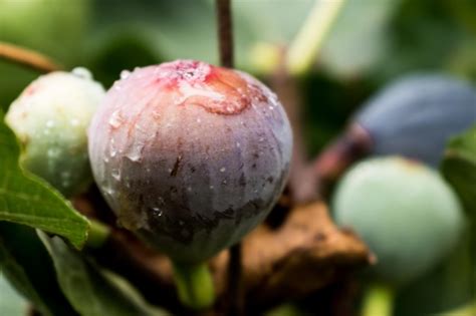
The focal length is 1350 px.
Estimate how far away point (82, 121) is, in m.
0.326
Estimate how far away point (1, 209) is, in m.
0.310
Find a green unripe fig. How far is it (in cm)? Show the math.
Location: (56, 127)
Edge pixels: (56, 188), (58, 71)
Apparent size = √((58 − 56)² + (188 − 71)²) = 117 px
Actual size ≈ 2.8 cm
Depth = focal length × actual size ÷ apparent size = 1350 × 2.8 ÷ 117 = 32.3 cm
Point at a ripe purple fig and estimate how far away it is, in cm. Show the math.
Location: (190, 154)
Edge pixels: (93, 118), (280, 189)
Apparent size = √((280 − 93)² + (189 − 118)²) = 200 px
Actual size ≈ 4.5 cm
Depth = focal length × actual size ÷ apparent size = 1350 × 4.5 ÷ 200 = 30.4 cm
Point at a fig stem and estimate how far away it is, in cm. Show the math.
Location: (194, 285)
Edge pixels: (182, 263), (206, 307)
Apparent size = √((206 − 182)² + (307 − 263)²) = 50 px
Actual size ≈ 1.3 cm
Depth = focal length × actual size ÷ apparent size = 1350 × 1.3 ÷ 50 = 35.1 cm
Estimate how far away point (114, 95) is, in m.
0.305
